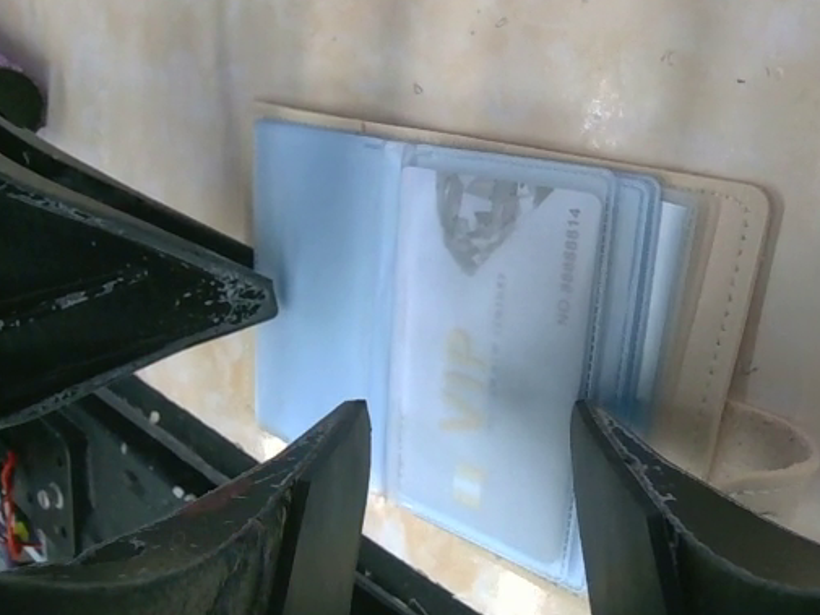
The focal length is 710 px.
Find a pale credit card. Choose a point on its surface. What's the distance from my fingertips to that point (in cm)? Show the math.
Where the fingertips would meet: at (470, 415), depth ≈ 14.9 cm
Pale credit card: at (496, 236), depth ≈ 15.7 cm
Forward = object depth − fingertip depth = 15.7 − 14.9 = 0.8 cm
Right of the fingertips ≈ 0.5 cm
Down from the fingertips ≈ -3.9 cm
Distance = √(forward² + right² + down²) = √(0.8² + 0.5² + (-3.9)²) = 4.0 cm
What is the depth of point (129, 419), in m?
0.326
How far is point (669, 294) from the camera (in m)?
0.141
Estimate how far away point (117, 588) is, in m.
0.046
